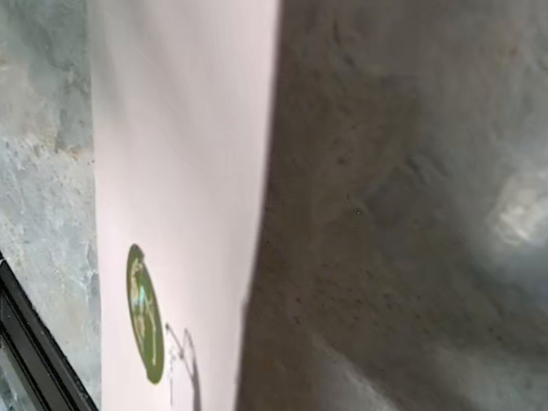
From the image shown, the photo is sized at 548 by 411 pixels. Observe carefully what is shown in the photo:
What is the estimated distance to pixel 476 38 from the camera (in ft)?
0.240

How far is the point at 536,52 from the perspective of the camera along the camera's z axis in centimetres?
6.9

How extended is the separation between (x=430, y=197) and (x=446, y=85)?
0.052 feet

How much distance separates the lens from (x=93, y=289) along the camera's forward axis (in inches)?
7.04

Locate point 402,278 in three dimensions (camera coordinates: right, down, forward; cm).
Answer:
(2.0, 1.1, 9.2)

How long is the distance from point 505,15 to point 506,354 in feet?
0.146

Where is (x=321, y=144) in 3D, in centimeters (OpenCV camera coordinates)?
(0.8, -1.0, 9.4)

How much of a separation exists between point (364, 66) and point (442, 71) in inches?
0.46

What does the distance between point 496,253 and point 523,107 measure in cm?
1.9

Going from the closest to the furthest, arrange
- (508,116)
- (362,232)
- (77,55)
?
(508,116) < (362,232) < (77,55)

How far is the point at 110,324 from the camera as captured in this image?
0.171 metres

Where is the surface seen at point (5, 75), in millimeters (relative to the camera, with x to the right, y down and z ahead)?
(-92, -41, 174)

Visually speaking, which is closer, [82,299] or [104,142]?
[104,142]

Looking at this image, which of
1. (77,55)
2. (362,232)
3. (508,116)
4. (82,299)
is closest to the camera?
(508,116)

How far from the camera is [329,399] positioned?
0.370 feet

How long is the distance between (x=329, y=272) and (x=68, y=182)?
0.101 meters

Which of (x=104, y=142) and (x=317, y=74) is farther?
(x=104, y=142)

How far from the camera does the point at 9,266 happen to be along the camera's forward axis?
8.87 inches

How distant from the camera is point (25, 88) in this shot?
0.545ft

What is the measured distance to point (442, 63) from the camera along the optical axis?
0.077 metres

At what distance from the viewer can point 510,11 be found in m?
0.069
